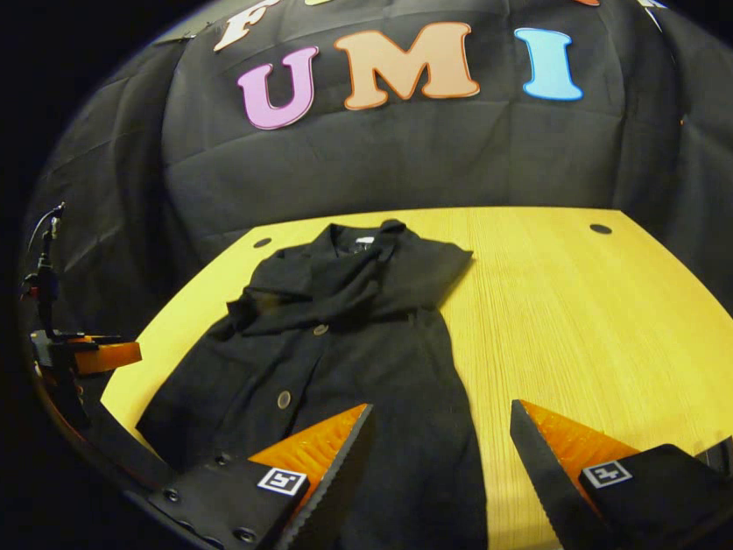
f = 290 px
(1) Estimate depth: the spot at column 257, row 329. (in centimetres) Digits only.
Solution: 37
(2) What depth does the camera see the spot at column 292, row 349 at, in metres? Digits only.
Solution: 0.32
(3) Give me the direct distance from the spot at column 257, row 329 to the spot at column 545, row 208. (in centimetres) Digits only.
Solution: 72
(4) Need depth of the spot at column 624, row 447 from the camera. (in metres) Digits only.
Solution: 0.05
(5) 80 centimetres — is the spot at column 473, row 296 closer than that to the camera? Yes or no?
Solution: Yes
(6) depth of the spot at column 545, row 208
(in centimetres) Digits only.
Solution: 64
